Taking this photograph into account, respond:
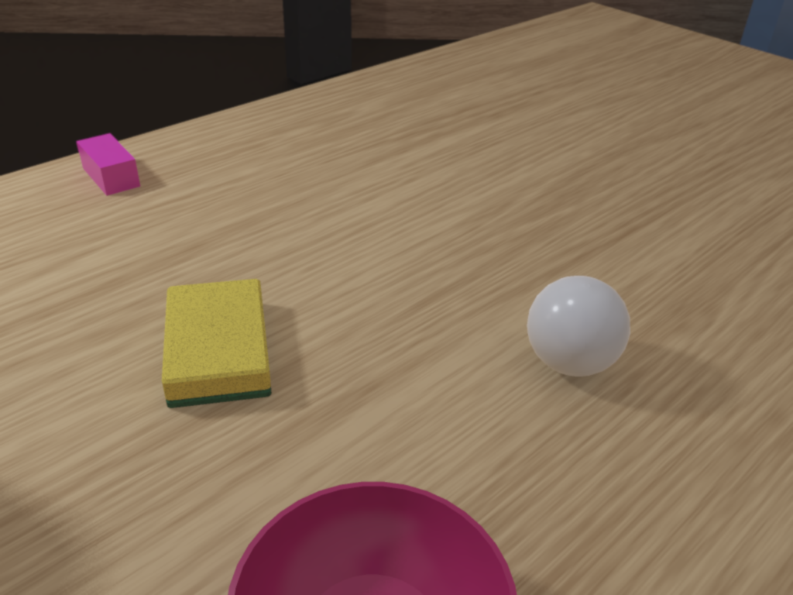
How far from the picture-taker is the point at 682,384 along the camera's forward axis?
19.96 inches

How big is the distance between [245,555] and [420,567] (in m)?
0.090

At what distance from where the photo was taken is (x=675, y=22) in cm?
299.0

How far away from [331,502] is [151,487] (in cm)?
11.5

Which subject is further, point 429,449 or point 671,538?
point 429,449

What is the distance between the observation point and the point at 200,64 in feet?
8.776

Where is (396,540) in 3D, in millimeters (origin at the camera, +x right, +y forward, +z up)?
(0, 384, -124)

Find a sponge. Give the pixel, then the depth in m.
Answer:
(214,344), 0.487 m

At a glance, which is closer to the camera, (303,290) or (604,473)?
(604,473)

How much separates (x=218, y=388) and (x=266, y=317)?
91mm

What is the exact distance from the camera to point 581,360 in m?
0.474

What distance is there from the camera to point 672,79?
3.145 feet

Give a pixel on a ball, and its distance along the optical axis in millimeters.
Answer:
[578, 325], 468 millimeters

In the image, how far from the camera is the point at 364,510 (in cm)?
38.4

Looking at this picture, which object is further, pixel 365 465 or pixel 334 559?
pixel 365 465

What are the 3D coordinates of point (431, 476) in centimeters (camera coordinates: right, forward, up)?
(2.1, 43.7, -10.4)

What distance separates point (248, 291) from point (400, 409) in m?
0.142

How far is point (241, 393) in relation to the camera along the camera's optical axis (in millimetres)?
478

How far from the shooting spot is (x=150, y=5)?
2.844m
